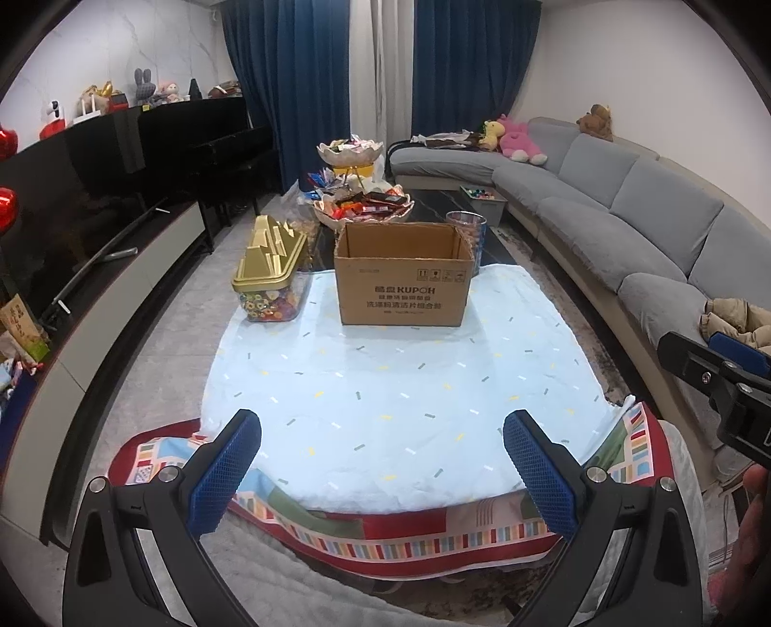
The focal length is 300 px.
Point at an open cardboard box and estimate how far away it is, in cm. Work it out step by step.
Pixel: (404, 274)
Edge pixels: (335, 272), (475, 275)
Span in the image = √((475 - 335)² + (275 - 272)²) = 140 px
Actual span ≈ 24.0 cm
Depth = focal length · actual span / span in the image = 300 · 24.0 / 140 = 51.4 cm
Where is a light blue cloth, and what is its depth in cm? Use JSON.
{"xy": [386, 381], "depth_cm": 47.9}
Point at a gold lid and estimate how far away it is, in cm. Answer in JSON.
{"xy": [270, 275], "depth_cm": 52.6}
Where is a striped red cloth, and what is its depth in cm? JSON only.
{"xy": [410, 536], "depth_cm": 39.4}
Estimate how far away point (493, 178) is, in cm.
184.8
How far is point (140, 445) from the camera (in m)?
0.279
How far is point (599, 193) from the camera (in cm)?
141.5
